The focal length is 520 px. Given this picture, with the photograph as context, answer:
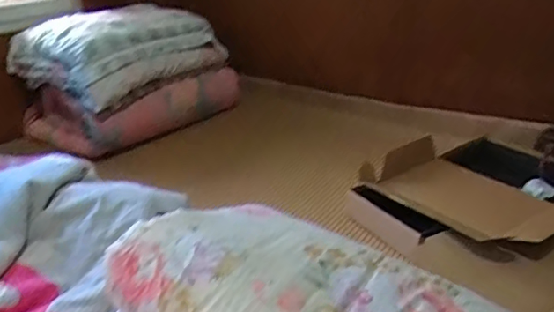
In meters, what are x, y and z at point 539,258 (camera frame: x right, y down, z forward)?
(0.619, 0.242, 1.255)

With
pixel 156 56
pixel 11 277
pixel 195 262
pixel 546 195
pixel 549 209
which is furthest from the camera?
pixel 156 56

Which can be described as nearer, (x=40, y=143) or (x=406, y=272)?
(x=406, y=272)

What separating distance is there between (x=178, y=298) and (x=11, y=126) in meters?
1.404

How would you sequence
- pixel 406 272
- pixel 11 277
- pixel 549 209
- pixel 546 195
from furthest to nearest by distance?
pixel 546 195, pixel 549 209, pixel 11 277, pixel 406 272

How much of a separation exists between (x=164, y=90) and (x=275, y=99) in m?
0.381

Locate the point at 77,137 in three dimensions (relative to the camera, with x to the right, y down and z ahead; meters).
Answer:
(-0.612, -0.056, 1.599)

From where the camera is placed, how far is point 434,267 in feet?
4.015

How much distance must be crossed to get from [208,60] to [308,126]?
405 millimetres

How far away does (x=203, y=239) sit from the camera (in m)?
0.684

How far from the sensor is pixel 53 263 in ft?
3.244

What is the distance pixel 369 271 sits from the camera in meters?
0.752

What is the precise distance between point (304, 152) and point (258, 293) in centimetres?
125.2

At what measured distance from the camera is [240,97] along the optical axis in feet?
6.224

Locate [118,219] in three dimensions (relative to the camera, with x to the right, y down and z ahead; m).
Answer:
(-0.337, 0.136, 1.108)

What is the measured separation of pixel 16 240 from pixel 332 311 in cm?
67.8

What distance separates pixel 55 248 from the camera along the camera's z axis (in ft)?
3.297

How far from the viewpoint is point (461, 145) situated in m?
1.768

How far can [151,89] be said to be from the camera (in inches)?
67.80

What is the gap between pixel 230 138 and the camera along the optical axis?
2.025m

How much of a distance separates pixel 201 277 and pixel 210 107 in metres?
1.303

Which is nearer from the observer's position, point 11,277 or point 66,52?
point 11,277

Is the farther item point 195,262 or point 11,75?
point 11,75
